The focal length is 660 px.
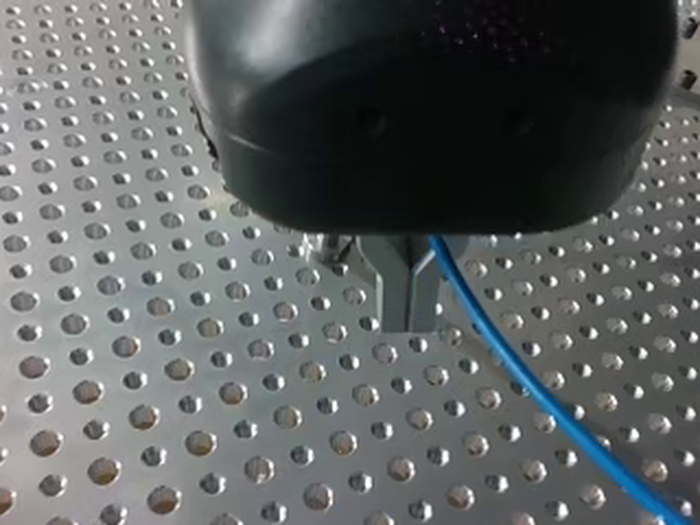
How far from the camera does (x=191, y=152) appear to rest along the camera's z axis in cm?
30.1

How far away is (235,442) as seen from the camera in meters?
0.21

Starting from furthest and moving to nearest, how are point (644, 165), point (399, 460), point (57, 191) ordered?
point (644, 165), point (57, 191), point (399, 460)

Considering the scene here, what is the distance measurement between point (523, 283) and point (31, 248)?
0.19 metres

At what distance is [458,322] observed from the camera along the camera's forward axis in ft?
0.84

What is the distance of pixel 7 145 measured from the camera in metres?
0.28

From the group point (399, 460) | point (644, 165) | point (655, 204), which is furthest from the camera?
point (644, 165)

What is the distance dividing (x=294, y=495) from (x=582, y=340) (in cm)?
13.1

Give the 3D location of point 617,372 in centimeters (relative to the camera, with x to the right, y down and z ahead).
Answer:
(10.2, 4.2, 25.3)

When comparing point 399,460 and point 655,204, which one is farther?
point 655,204

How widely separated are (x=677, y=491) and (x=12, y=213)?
262 mm

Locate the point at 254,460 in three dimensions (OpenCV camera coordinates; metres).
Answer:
(-0.030, 0.062, 0.207)

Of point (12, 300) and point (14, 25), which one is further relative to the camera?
point (14, 25)

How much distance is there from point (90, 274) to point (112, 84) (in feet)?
0.40

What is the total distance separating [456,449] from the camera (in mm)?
219

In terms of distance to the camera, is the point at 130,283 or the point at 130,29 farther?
the point at 130,29

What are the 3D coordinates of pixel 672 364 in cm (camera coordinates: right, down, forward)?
(12.7, 4.0, 26.0)

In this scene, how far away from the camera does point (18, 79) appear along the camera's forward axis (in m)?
0.32

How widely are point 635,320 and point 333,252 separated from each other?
0.13 m

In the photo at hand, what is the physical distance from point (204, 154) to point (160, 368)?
0.375ft

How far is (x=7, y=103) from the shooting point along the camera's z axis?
0.30 m

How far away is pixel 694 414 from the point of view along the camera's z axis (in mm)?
246

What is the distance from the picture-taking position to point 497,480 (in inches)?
8.50
